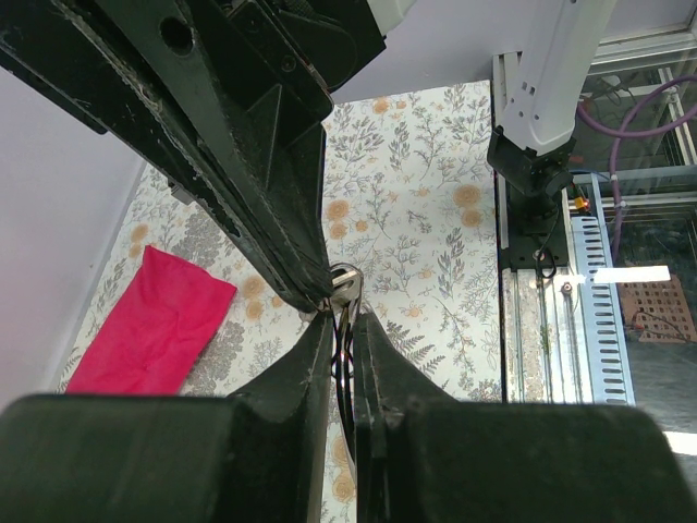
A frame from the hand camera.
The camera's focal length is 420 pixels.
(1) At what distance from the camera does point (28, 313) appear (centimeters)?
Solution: 69.2
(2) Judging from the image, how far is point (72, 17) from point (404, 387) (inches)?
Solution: 4.8
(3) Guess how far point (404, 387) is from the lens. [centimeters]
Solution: 8.1
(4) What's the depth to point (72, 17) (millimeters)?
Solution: 107
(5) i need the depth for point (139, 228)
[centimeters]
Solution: 81.6
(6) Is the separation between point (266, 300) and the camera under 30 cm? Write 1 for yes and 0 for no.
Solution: 0
